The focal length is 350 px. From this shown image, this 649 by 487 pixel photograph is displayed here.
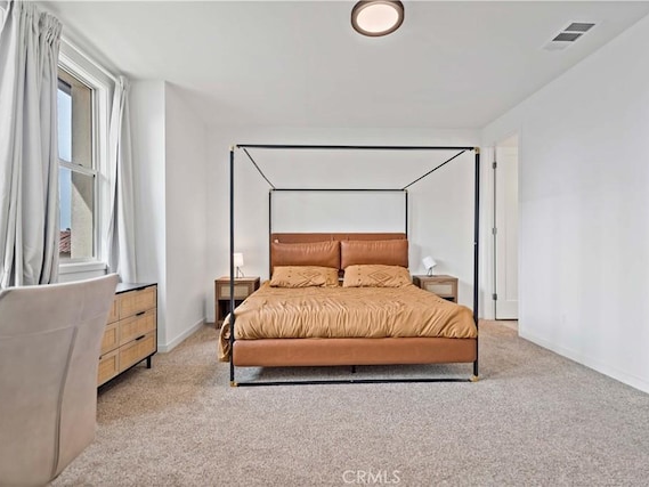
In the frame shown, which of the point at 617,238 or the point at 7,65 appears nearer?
the point at 7,65

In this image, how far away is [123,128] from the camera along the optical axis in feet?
10.9

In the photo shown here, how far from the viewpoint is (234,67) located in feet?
10.4

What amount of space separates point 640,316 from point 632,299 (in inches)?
5.2

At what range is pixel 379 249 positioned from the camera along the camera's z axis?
4.51 metres

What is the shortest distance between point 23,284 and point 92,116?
6.22 feet

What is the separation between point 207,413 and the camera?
7.24ft

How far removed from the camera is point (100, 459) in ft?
5.71

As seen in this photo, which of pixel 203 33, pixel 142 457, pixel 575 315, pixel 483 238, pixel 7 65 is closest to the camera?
pixel 142 457

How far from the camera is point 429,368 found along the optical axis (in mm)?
2978

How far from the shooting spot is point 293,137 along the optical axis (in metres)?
4.79

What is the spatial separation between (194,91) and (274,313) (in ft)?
8.42

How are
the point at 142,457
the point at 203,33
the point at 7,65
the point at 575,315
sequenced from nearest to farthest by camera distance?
the point at 142,457
the point at 7,65
the point at 203,33
the point at 575,315

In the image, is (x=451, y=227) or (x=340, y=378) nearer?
(x=340, y=378)

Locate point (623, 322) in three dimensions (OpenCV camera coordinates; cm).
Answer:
(230, 61, 263)

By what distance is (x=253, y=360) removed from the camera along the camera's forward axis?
8.69 ft

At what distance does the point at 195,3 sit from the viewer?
2317 millimetres

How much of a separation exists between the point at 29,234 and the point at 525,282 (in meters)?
4.48

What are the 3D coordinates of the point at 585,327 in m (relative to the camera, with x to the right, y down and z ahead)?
(2.30, 0.74, 3.01)

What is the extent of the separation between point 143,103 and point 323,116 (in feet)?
6.65

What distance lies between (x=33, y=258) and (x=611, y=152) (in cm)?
426

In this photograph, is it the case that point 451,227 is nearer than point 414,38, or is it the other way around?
point 414,38

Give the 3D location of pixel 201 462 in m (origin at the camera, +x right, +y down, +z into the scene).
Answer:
(-0.60, 1.07, 1.71)
